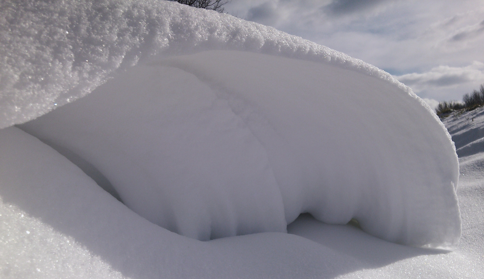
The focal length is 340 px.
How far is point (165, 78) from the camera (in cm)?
88.1
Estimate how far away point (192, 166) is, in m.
0.942
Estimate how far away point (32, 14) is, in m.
0.609
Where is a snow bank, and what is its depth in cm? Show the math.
Position in the image: (262, 148)
Opposite edges: (22, 124), (456, 175)
Span in pixels = √((456 − 22)² + (175 − 124)²) = 437 px
Actual span ≈ 130.0 cm
Distance = focal length × actual span / span in pixels = 340 × 130.0 / 437 = 101.1 cm
